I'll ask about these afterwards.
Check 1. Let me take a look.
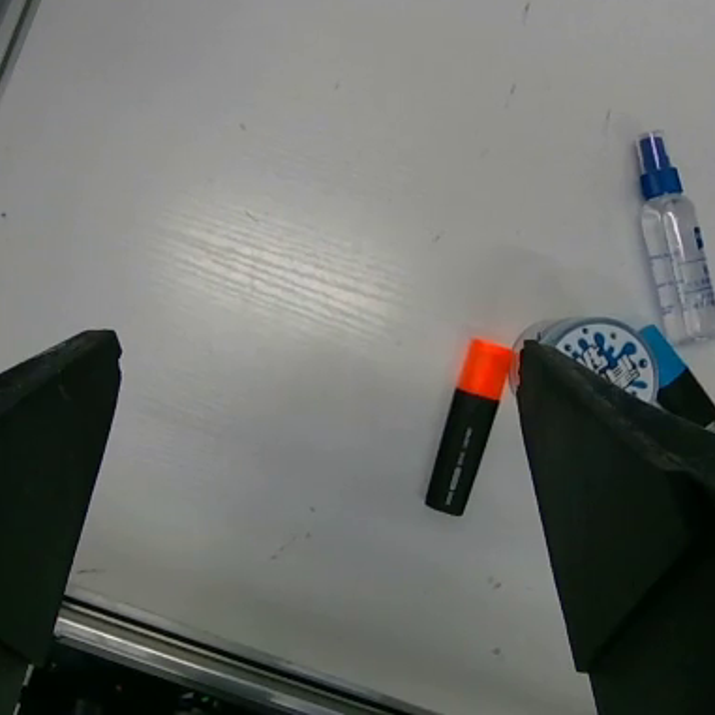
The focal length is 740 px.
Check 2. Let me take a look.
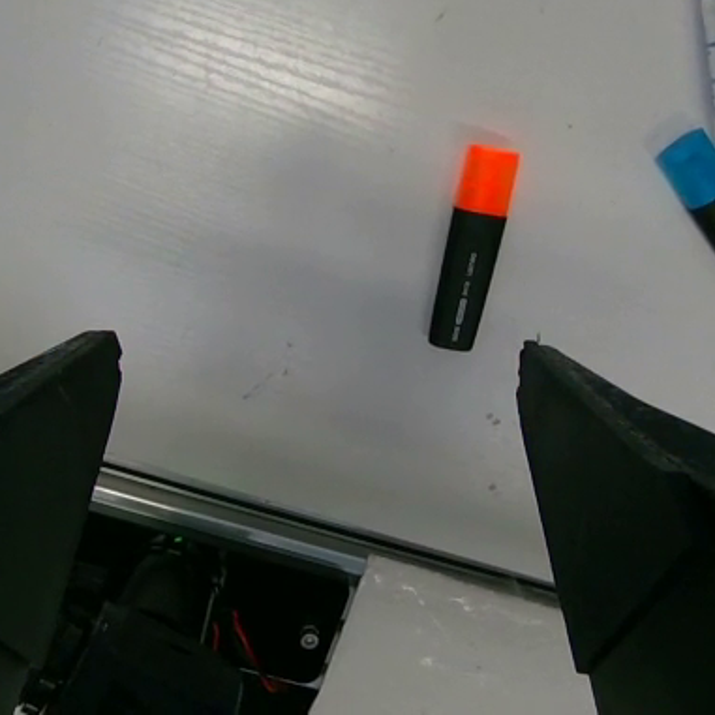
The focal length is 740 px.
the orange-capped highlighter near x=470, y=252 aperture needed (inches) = 1.1
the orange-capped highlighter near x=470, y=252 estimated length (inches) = 4.1
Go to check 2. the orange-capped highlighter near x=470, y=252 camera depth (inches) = 14.6
